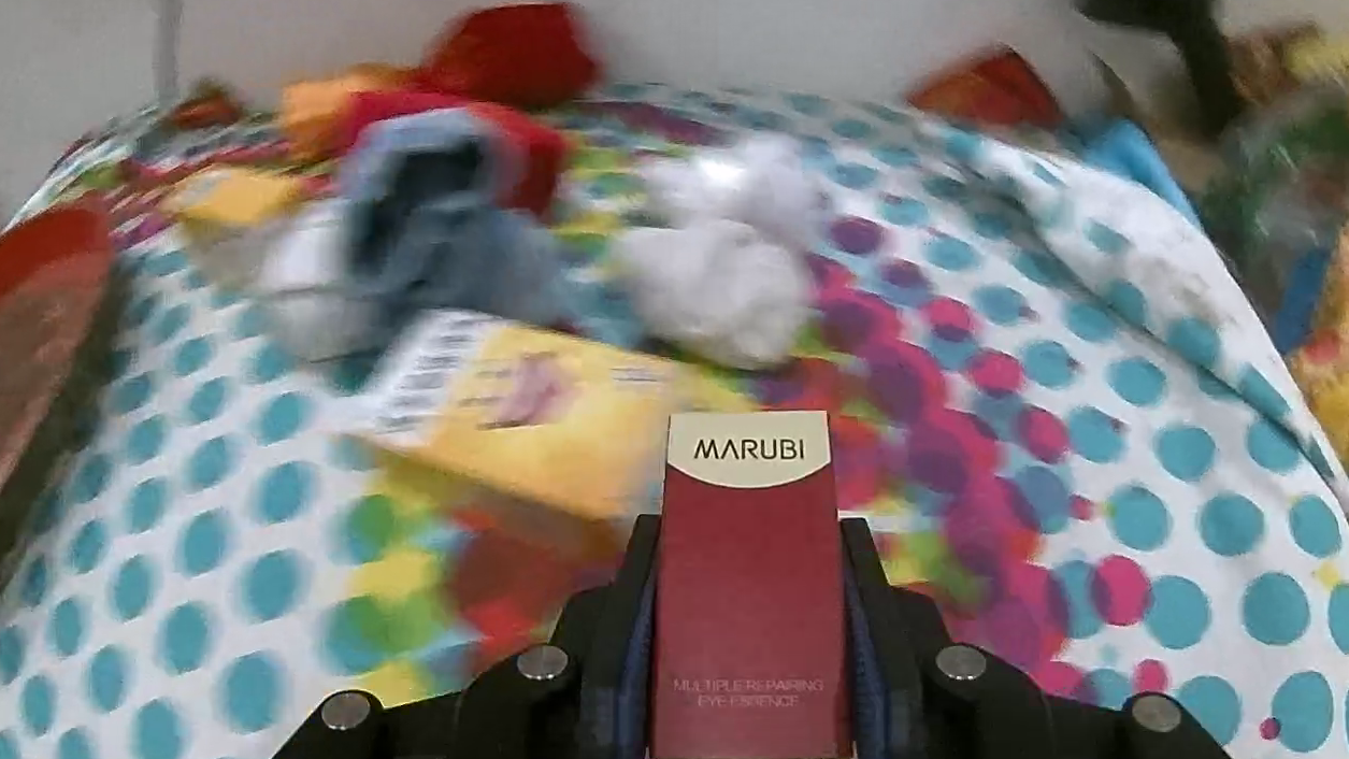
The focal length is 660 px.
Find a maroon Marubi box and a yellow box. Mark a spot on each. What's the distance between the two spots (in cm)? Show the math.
Maroon Marubi box: at (750, 675), depth ≈ 8.3 cm
Yellow box: at (535, 428), depth ≈ 16.5 cm
Difference in the image plane ≈ 6.1 cm
Depth difference = 16.5 - 8.3 = 8.2 cm
Distance = √(difference in the image plane² + depth difference²) = √(6.1² + 8.2²) = 10.2 cm
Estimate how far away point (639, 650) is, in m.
0.080
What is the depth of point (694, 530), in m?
0.096
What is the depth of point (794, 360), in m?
0.227
